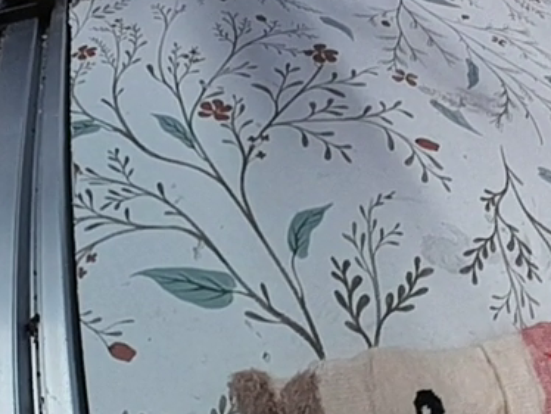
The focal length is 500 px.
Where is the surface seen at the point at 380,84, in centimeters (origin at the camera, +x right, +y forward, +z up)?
(5.4, 24.8, 6.2)

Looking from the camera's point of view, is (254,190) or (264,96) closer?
(254,190)

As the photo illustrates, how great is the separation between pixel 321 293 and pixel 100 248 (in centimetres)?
7.7

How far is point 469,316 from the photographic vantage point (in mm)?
160

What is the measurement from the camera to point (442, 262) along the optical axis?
0.175m

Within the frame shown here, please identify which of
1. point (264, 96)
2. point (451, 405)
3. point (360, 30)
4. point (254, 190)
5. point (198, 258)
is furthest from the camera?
point (360, 30)

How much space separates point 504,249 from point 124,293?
14.1 cm

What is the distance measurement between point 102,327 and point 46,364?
0.021m

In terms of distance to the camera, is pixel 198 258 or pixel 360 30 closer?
pixel 198 258

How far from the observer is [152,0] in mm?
301

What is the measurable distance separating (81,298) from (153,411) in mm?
47

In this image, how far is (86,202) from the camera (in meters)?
0.181

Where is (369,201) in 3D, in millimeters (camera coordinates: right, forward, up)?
(36, 192, 3)

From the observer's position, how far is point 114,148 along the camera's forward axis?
0.662 feet

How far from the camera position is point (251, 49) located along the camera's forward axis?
0.262 metres

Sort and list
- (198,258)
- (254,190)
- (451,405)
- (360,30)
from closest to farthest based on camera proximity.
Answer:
(451,405) → (198,258) → (254,190) → (360,30)

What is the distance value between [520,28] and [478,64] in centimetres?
8.9

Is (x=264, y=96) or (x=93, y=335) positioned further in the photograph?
(x=264, y=96)

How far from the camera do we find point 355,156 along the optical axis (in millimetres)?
208

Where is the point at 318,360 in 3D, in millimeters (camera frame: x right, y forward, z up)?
(14, 145, -45)

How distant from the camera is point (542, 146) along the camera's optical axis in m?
0.229

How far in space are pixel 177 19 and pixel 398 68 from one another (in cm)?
13.0

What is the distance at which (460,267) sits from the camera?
17.4cm
